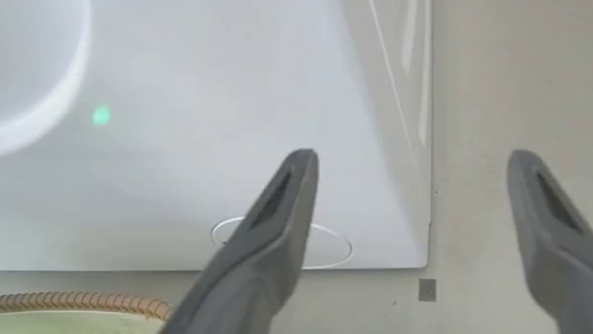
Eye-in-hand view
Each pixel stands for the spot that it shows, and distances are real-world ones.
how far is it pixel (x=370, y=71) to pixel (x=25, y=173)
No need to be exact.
26 centimetres
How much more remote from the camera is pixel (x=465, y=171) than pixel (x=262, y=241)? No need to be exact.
40 centimetres
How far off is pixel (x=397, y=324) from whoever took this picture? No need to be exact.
43 centimetres
